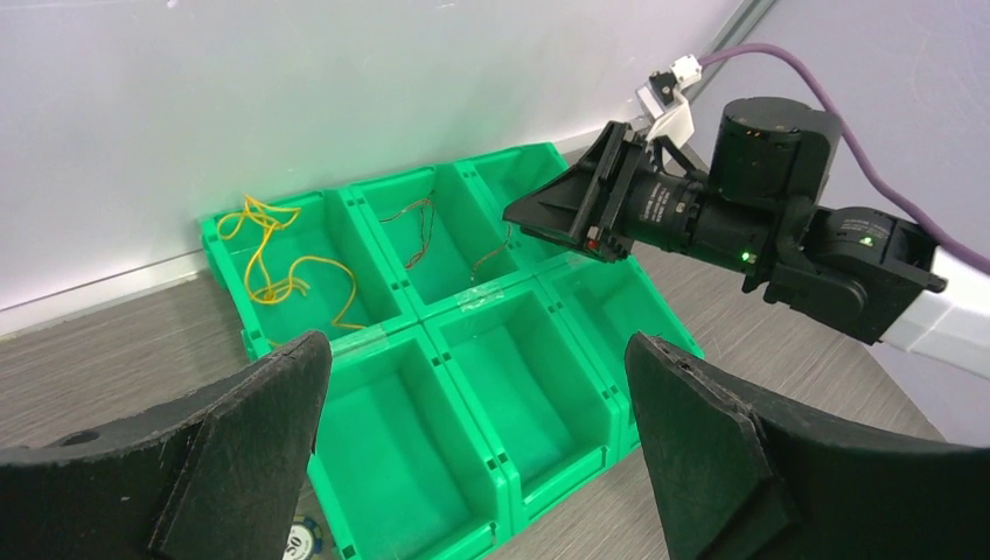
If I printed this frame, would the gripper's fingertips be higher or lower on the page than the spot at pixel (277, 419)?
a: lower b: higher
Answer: b
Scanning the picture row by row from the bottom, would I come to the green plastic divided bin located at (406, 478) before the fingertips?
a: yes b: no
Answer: a
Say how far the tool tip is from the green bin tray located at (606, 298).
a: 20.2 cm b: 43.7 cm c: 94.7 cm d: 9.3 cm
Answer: b
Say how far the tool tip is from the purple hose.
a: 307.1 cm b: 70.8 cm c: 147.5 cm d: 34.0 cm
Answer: d
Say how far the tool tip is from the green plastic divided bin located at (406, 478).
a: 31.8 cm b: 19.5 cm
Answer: a
